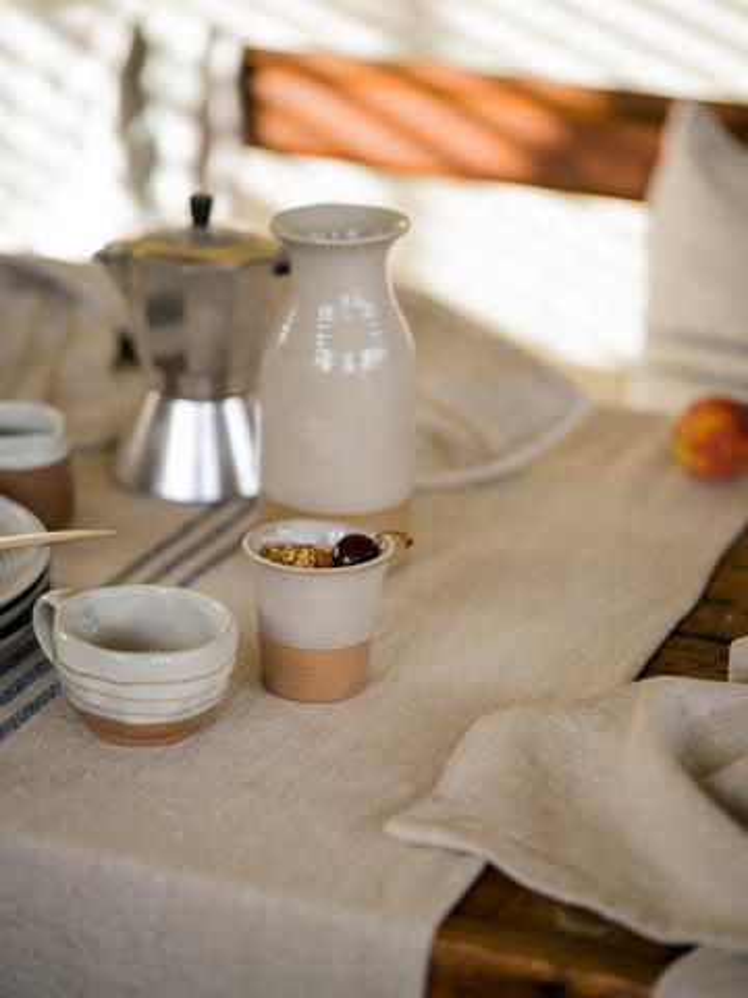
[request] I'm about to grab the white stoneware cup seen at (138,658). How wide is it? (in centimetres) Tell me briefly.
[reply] About 10.8 cm.
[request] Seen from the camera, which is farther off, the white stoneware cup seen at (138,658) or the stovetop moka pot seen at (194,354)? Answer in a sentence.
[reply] The stovetop moka pot sits farther back.
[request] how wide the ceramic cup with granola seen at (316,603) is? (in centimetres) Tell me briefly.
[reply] Just about 6.8 cm.
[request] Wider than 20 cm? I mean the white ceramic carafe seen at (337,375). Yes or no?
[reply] No
